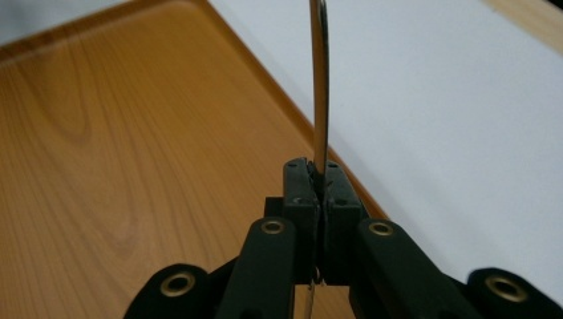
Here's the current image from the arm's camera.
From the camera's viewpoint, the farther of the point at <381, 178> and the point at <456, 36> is the point at <456, 36>.
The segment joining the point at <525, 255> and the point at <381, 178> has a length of 10 centimeters.
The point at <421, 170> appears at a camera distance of 21 centimeters.
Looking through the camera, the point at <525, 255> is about 19 centimeters away.
